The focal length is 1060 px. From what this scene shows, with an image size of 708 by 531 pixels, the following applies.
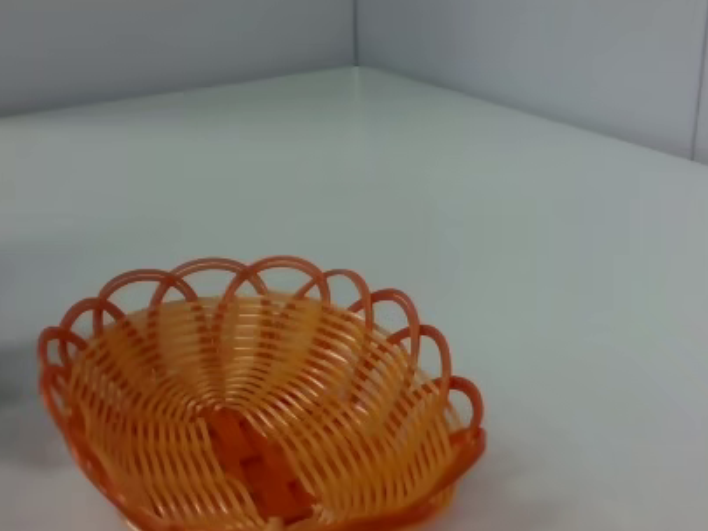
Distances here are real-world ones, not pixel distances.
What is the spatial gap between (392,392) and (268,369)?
6.0 centimetres

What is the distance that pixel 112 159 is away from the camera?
71.1cm

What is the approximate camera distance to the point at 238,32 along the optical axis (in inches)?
36.30

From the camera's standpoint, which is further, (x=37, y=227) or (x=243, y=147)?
(x=243, y=147)

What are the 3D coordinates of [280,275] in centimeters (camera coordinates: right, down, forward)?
(-3.5, 0.5, 50.5)

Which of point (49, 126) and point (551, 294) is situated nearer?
point (551, 294)

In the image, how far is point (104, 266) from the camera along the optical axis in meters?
0.525

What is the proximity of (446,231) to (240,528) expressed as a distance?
0.275m

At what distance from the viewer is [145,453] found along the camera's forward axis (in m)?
0.344

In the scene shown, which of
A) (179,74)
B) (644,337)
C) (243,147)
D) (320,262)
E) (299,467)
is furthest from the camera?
(179,74)

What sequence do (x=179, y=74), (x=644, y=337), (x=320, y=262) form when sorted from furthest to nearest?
1. (x=179, y=74)
2. (x=320, y=262)
3. (x=644, y=337)

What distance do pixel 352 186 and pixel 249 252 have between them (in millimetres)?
120

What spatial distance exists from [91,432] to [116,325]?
0.057 meters

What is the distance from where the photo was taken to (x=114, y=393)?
36.6 centimetres

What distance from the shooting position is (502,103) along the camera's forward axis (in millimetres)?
814

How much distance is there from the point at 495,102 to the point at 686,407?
0.475m

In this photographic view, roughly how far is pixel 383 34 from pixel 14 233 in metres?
0.461

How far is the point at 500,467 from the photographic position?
13.58 inches

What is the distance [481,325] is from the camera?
1.463 feet

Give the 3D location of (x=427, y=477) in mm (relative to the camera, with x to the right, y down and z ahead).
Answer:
(22, 62, 311)

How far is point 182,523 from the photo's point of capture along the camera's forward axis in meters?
0.314

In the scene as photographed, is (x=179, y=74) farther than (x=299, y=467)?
Yes

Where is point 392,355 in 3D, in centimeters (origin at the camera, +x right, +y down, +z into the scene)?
(1.3, 3.0, 35.7)
